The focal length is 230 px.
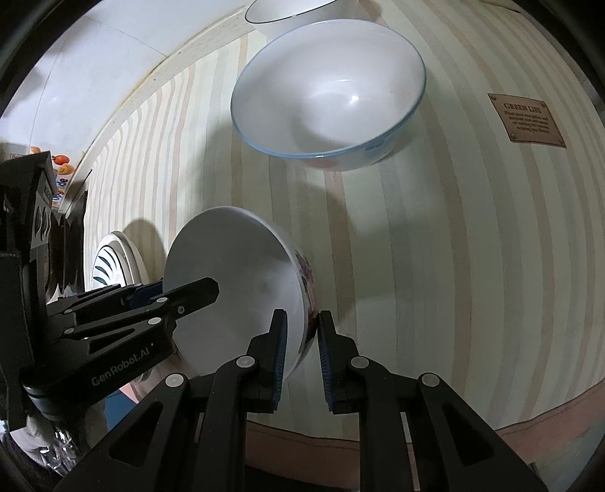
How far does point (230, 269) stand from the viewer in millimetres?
171

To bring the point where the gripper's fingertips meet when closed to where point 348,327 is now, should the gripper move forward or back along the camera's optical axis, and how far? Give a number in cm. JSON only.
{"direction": "forward", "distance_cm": 2.5}

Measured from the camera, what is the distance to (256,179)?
0.601ft

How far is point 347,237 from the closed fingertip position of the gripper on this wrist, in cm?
6.3

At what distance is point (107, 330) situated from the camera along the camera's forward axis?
84 millimetres

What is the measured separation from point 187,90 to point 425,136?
301 mm

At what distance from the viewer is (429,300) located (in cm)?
13.3

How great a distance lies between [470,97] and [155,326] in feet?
0.84

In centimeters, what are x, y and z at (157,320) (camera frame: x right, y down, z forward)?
(-7.3, 3.2, 9.9)

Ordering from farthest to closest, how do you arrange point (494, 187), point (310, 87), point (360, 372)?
point (310, 87)
point (494, 187)
point (360, 372)

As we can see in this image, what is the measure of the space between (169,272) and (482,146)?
240 millimetres

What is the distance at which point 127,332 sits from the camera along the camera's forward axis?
8.5cm

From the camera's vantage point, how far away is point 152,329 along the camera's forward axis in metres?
0.09

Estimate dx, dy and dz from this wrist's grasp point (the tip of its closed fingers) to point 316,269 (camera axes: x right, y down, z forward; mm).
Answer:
(10, -28, 34)

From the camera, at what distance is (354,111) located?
5.93 inches

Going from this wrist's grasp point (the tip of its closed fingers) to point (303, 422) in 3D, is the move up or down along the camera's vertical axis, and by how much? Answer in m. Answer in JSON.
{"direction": "down", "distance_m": 0.107}

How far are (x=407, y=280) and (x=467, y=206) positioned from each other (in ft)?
0.21

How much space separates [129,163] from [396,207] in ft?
1.28

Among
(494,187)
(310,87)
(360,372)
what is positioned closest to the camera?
(360,372)

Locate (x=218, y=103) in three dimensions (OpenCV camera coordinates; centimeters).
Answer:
(-9.1, -16.8, 20.6)

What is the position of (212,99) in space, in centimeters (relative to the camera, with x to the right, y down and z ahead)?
(-10.2, -18.0, 21.1)

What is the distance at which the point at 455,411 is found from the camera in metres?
0.05

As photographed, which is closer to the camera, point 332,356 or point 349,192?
point 332,356

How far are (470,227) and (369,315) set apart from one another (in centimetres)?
9.0

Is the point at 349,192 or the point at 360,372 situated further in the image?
the point at 349,192

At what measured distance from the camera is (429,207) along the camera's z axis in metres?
0.13

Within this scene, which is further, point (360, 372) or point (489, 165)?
point (489, 165)
